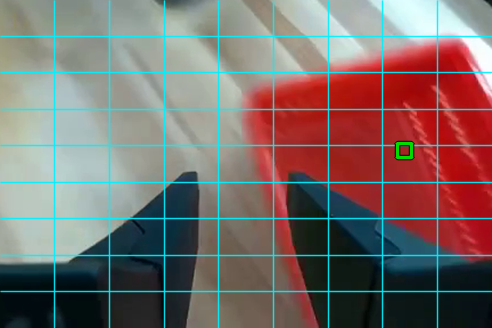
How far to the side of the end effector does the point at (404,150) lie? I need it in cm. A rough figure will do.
right by 11
